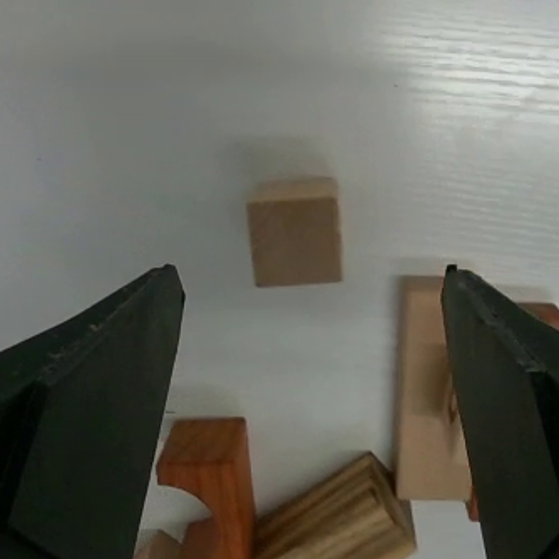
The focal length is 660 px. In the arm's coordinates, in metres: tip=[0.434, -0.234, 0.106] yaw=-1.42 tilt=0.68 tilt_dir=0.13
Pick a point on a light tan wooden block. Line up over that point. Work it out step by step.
Light tan wooden block: at (295, 238)
Where the gripper would land: (312, 218)
Error right in the image ≈ -0.006 m
Error up in the image ≈ -0.006 m
Image right, in the arm's axes = (cos(yaw), sin(yaw)) = (cos(-1.42), sin(-1.42)) = (0.150, -0.989)
Image up, in the arm's axes = (-sin(yaw), cos(yaw)) = (0.989, 0.150)
Move = error right · image right + error up · image up = -0.006 · (0.150, -0.989) + (-0.006) · (0.989, 0.150) = (-0.007, 0.005) m
Target = tip + move = (0.434, -0.234) + (-0.007, 0.005) = (0.427, -0.229) m
Length of the move = √((-0.007)² + 0.005²) = 0.009 m
Lined up already (within 0.02 m)? 0.009 < 0.02, so yes
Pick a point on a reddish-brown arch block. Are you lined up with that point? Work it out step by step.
Reddish-brown arch block: at (203, 461)
Where the gripper would land: (312, 218)
Error right in the image ≈ -0.041 m
Error up in the image ≈ -0.092 m
Image right, in the arm's axes = (cos(yaw), sin(yaw)) = (cos(-1.42), sin(-1.42)) = (0.150, -0.989)
Image up, in the arm's axes = (-sin(yaw), cos(yaw)) = (0.989, 0.150)
Move = error right · image right + error up · image up = -0.041 · (0.150, -0.989) + (-0.092) · (0.989, 0.150) = (-0.097, 0.027) m
Target = tip + move = (0.434, -0.234) + (-0.097, 0.027) = (0.337, -0.207) m
Length of the move = √((-0.097)² + 0.027²) = 0.101 m
Lined up (within 0.02 m)? 0.101 ≥ 0.02, so no
